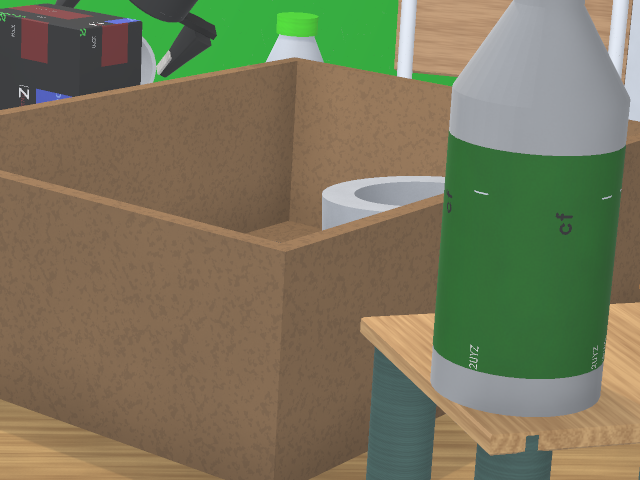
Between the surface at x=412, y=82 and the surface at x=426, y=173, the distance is 6.2cm.
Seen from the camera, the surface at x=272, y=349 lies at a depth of 84.8cm.
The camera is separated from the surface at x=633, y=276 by 113.8cm.
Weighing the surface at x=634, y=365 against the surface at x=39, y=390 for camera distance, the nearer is the surface at x=634, y=365.
